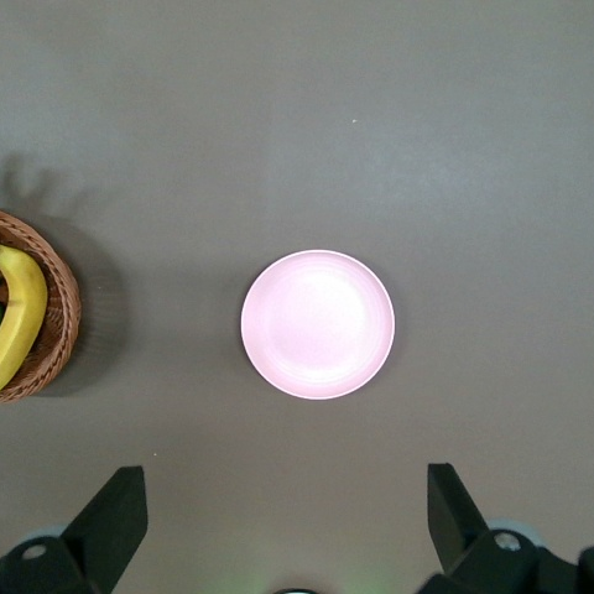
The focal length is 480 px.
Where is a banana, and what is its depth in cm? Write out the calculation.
Position in the image: (27, 296)
Edges: (8, 380), (10, 248)
Size in pixels = √((10 − 8)² + (380 − 248)²) = 132 px
True size ≈ 16.5 cm
Depth = focal length × true size / size in pixels = 480 × 16.5 / 132 = 60.0 cm
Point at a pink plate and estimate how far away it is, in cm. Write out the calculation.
Position in the image: (317, 314)
Edges: (241, 324), (394, 324)
Size in pixels = 394 − 241 = 153 px
True size ≈ 19.6 cm
Depth = focal length × true size / size in pixels = 480 × 19.6 / 153 = 61.5 cm
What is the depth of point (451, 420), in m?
0.657
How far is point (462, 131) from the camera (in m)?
0.593
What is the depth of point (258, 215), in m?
0.616
